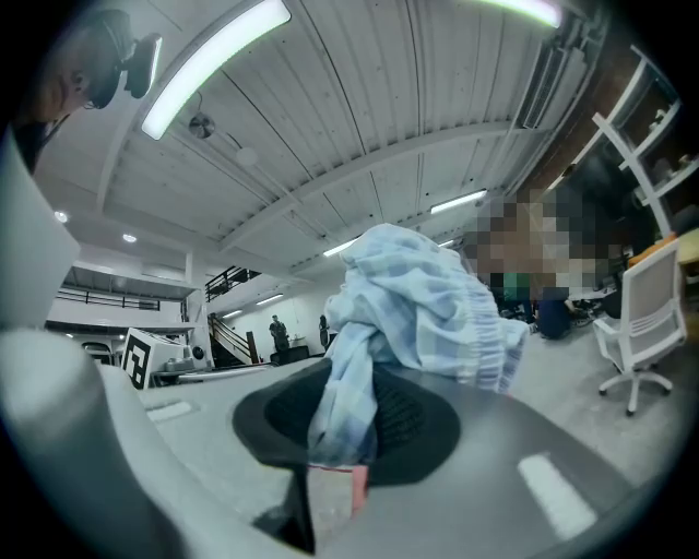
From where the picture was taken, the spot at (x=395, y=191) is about 9 ft away.
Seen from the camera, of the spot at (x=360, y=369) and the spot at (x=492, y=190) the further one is the spot at (x=492, y=190).
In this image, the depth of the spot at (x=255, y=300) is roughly 15 ft.
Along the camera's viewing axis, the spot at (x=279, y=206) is 7 ft out.
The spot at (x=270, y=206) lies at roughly 7 ft from the camera.
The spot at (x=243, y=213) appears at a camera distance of 7 ft.
